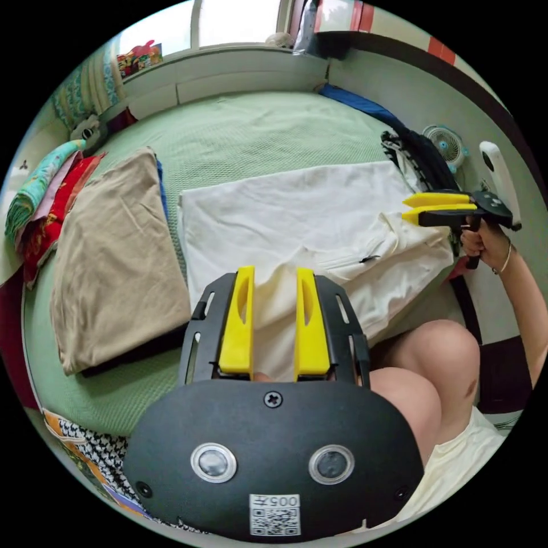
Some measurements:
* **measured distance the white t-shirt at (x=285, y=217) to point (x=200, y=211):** 0.129 metres
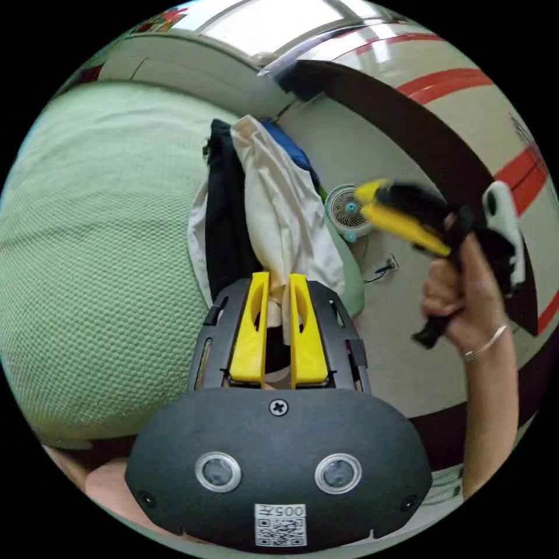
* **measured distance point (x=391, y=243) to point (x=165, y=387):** 0.951 metres
